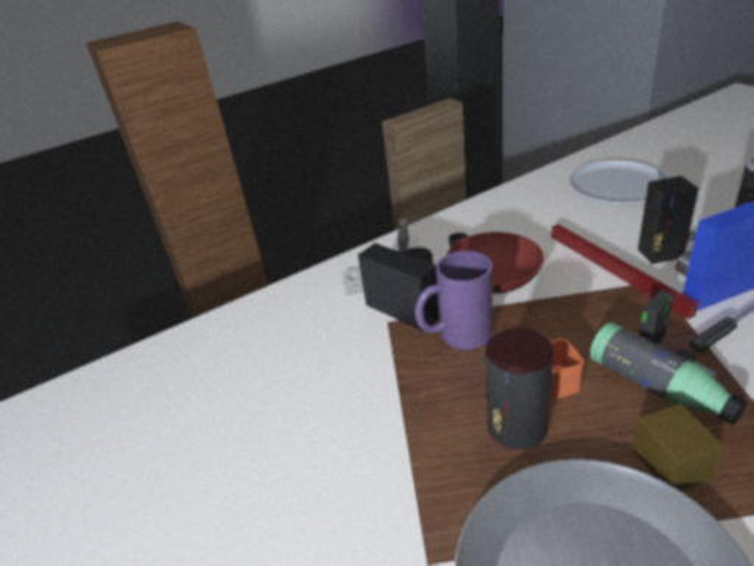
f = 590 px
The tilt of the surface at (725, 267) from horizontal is 90 degrees.
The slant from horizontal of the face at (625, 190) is 0 degrees.
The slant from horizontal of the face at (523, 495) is 30 degrees.
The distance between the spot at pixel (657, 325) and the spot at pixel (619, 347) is 65 millimeters.
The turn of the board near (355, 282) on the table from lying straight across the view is 81 degrees.
